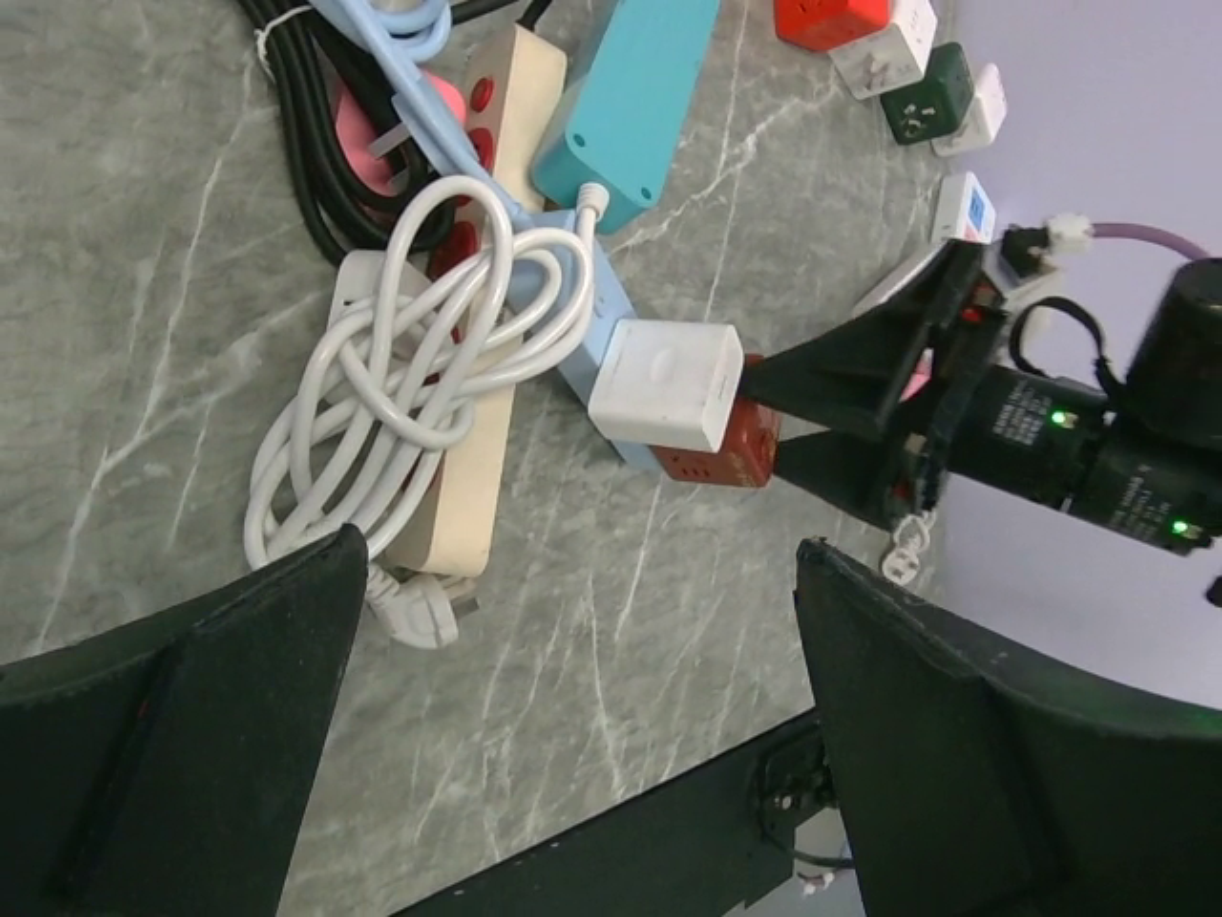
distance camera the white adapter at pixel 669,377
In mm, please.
Seen from the camera, the white adapter at pixel 669,377 lies at a depth of 332 millimetres.

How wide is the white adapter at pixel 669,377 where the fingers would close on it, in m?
The real-world width of the white adapter at pixel 669,377 is close to 0.063 metres.

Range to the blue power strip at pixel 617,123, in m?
Measured from the camera, the blue power strip at pixel 617,123 is 0.318 metres away.

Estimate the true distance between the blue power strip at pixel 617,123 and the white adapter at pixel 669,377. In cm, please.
The white adapter at pixel 669,377 lies at a distance from the blue power strip at pixel 617,123 of about 11.0 centimetres.

